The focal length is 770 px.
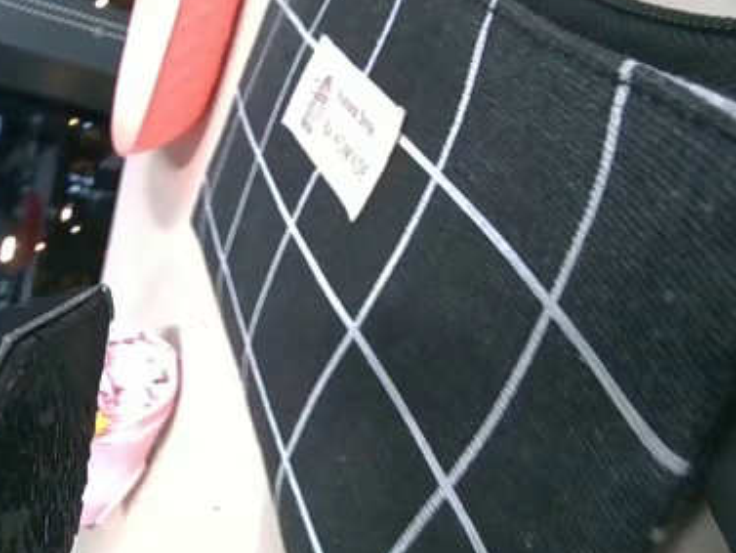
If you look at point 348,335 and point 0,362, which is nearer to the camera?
point 0,362

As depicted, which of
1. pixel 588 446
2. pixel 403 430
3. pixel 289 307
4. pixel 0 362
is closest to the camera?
pixel 0 362

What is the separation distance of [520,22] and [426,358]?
0.05 metres

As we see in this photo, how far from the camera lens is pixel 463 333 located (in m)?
0.12

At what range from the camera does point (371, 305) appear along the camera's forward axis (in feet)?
0.49

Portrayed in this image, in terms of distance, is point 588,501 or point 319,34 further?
point 319,34

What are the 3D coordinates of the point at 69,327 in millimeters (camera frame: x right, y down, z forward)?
(-33, 6, 83)

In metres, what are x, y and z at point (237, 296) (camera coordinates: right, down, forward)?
(-0.038, 0.006, 0.220)

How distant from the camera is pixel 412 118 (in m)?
0.14

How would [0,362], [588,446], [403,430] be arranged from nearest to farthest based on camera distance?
1. [0,362]
2. [588,446]
3. [403,430]

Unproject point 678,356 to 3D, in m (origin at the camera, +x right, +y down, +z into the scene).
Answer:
(0.032, 0.008, 0.083)

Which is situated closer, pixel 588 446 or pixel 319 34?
pixel 588 446

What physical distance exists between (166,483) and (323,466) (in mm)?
174

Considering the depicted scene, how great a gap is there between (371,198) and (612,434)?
79 mm

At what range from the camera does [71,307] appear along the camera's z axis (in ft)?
0.29

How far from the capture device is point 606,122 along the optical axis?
96 millimetres

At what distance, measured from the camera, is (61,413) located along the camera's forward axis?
8.1cm

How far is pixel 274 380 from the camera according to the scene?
187 millimetres

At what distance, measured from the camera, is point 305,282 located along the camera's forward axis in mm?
181

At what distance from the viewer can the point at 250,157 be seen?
0.743ft

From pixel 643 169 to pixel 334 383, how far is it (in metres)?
0.09

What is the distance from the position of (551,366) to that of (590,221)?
0.062 ft

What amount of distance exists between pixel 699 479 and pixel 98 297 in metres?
0.07
